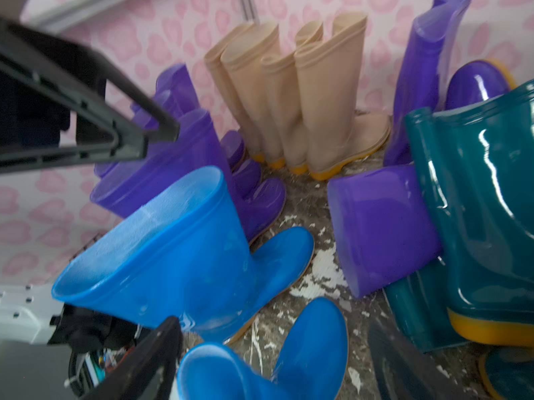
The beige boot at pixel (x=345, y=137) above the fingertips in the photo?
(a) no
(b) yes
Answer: (b)
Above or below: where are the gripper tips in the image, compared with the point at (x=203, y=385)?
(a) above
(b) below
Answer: (a)
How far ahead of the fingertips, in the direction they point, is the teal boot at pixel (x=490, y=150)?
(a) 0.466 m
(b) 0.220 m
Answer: (b)
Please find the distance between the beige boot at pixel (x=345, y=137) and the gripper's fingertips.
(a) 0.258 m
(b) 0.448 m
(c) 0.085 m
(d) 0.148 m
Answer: (b)
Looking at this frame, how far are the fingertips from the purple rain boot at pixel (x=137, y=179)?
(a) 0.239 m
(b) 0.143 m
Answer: (a)
